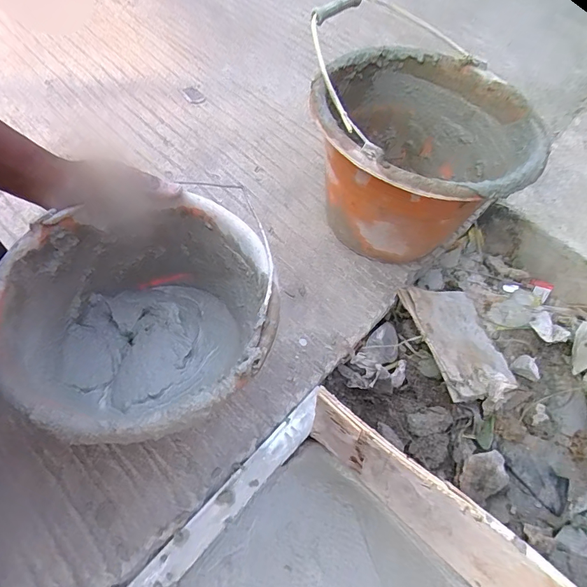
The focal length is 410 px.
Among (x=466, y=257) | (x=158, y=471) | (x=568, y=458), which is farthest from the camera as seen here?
(x=466, y=257)

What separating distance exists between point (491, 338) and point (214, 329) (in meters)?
0.430

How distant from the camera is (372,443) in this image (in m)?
0.321

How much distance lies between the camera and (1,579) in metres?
0.363

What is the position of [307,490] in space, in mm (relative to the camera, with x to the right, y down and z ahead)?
(14, 201, 420)

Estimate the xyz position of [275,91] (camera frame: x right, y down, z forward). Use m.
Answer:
(-0.037, -0.403, 0.803)

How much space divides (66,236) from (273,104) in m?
0.536

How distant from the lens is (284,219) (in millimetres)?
622

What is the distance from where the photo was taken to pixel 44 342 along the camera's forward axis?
0.384 metres

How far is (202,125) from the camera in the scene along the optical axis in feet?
2.356

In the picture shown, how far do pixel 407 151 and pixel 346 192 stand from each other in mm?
187

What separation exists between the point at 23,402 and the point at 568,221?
805 mm

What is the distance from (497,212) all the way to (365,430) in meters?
0.551

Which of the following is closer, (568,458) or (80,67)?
(568,458)

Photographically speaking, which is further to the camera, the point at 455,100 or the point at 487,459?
the point at 455,100

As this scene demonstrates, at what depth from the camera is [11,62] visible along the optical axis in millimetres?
757

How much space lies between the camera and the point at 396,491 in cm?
36.1

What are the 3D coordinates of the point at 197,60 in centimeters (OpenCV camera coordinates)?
(-19.8, -48.3, 82.8)

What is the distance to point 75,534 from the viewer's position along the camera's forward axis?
38.6cm

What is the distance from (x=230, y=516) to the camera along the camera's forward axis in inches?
15.82

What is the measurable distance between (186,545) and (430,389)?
344mm

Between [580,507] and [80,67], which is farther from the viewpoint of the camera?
[80,67]

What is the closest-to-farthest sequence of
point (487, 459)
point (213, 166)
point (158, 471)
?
point (158, 471)
point (487, 459)
point (213, 166)
